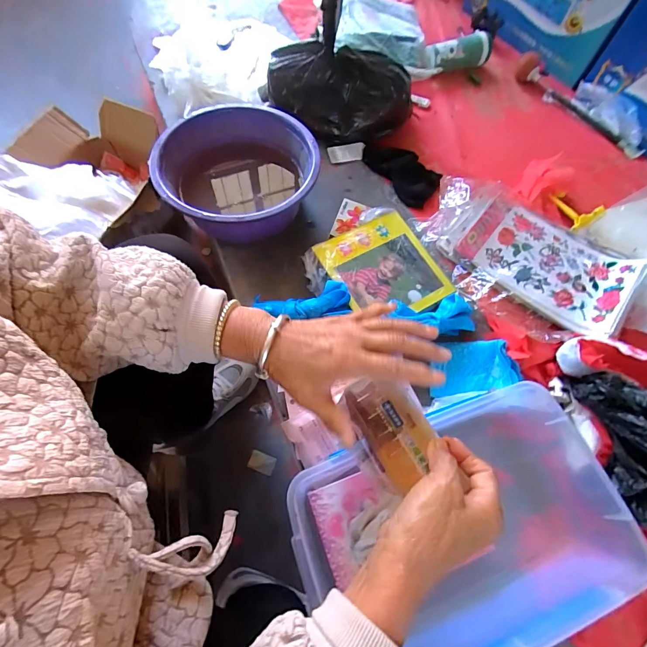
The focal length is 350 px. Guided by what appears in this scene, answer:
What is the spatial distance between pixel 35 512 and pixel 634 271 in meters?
0.840

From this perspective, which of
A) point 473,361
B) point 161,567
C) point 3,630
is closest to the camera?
point 3,630

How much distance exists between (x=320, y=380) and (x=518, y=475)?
0.428m

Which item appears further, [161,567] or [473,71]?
[473,71]

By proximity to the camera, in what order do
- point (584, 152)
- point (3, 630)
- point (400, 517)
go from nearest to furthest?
point (3, 630), point (400, 517), point (584, 152)

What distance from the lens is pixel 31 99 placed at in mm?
1191

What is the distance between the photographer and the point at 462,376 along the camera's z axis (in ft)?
1.882

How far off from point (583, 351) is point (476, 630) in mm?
382

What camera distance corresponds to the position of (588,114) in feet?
3.167

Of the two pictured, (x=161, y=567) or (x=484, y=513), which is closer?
(x=161, y=567)

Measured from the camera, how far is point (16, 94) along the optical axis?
1.197m

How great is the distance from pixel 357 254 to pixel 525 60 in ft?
3.198

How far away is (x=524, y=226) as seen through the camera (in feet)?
2.271

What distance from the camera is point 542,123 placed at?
3.144 feet

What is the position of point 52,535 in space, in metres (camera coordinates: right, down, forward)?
(-0.118, 0.093, 0.151)

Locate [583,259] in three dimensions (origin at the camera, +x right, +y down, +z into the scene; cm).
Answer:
(49.9, -12.2, 66.3)

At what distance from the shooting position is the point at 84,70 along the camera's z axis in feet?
3.681

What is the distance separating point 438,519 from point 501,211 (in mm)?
654

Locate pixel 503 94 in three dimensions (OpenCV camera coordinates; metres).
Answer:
(0.528, -0.674, 1.018)

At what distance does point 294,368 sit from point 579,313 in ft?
1.862

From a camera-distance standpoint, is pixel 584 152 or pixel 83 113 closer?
pixel 584 152

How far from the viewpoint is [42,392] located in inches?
7.41

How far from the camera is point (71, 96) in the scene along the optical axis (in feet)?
3.762
